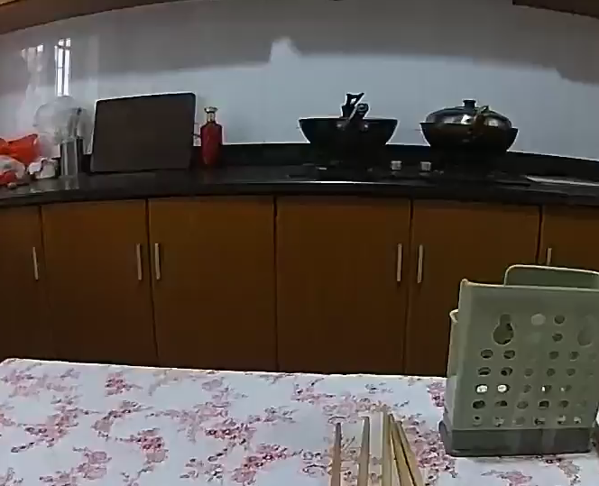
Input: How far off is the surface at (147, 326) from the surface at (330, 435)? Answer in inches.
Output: Around 52.1 inches.
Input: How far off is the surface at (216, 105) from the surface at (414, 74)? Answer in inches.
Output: Around 29.8 inches.
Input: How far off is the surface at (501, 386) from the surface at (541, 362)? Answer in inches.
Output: Around 1.4 inches.
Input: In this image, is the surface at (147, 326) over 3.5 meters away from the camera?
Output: No.
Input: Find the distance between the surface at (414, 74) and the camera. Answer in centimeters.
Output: Around 201.4 centimeters.
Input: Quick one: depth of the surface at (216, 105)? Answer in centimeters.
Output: Around 210.6 centimeters.
